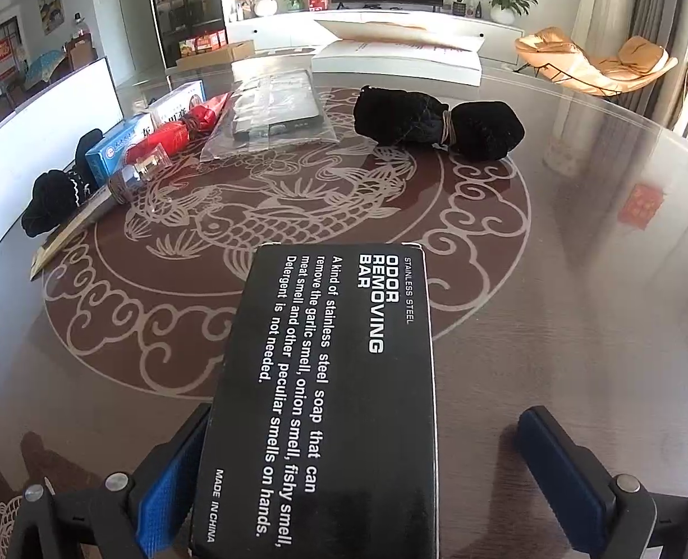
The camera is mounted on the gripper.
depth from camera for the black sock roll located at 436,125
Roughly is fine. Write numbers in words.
Twenty centimetres
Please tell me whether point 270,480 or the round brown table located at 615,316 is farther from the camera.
The round brown table located at 615,316
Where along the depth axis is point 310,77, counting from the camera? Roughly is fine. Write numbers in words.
Thirty-three centimetres
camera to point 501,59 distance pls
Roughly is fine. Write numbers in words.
Two hundred seven centimetres
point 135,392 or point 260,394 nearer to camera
Point 260,394
